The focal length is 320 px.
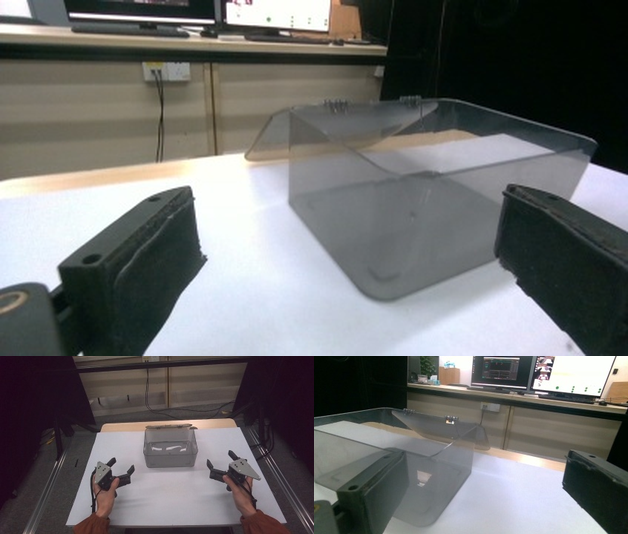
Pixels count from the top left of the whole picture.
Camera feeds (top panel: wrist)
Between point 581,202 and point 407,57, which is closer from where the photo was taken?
point 581,202

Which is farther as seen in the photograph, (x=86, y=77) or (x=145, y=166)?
(x=86, y=77)

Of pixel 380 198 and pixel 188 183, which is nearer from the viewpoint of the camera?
pixel 380 198

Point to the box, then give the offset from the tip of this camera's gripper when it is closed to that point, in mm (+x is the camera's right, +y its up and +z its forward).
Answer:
[438,193], offset (63, -3, 78)

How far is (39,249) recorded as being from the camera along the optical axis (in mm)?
240

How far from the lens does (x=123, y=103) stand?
1.237m

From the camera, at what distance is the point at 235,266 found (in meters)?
0.241

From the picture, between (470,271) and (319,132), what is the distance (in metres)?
0.163

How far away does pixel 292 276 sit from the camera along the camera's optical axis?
0.236 metres

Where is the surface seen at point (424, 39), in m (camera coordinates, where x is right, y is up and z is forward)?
(0.474, 0.589, 1.360)

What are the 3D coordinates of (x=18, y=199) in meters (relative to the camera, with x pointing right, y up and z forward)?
(-0.274, -0.020, 0.296)

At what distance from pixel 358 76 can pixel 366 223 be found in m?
1.618

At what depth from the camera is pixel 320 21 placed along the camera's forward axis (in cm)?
178.0

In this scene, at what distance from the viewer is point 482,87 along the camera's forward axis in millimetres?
1308

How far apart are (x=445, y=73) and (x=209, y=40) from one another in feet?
3.390

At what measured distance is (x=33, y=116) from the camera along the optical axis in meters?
1.125

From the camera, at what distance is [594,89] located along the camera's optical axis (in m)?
0.974

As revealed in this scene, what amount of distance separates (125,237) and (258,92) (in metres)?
1.518
